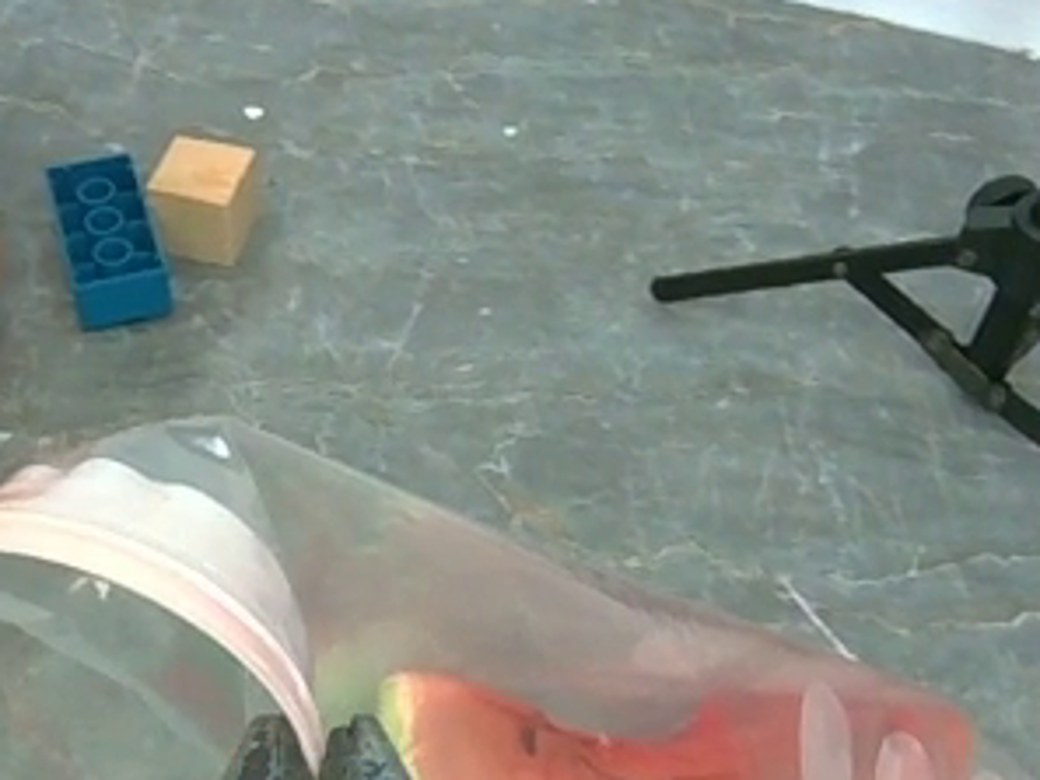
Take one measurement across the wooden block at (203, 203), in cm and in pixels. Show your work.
Actual size ≈ 4.1 cm
Endpoints: (203, 141), (203, 264)
Size in pixels = 264 − 141 = 123 px
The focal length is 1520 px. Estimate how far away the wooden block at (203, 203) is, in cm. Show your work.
Distance = focal length × actual size ÷ size in pixels = 1520 × 4.1 ÷ 123 = 50.7 cm
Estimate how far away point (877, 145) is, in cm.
55.8
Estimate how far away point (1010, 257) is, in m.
0.432
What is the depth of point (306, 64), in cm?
59.0
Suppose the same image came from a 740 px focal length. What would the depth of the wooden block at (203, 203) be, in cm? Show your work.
Distance = focal length × actual size ÷ size in pixels = 740 × 4.1 ÷ 123 = 24.7 cm
